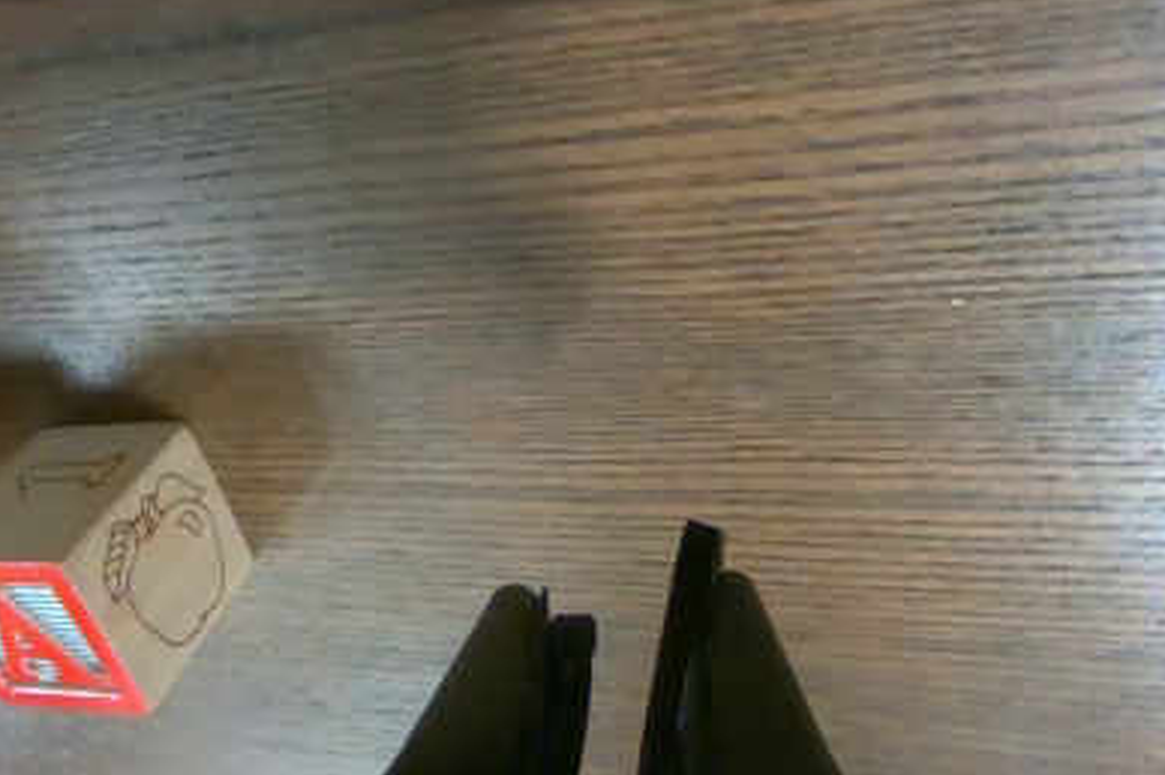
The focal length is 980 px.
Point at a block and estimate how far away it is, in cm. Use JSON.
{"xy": [76, 575], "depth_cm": 12.8}
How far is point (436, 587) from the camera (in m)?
0.155
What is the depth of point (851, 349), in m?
0.115
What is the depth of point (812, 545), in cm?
13.2
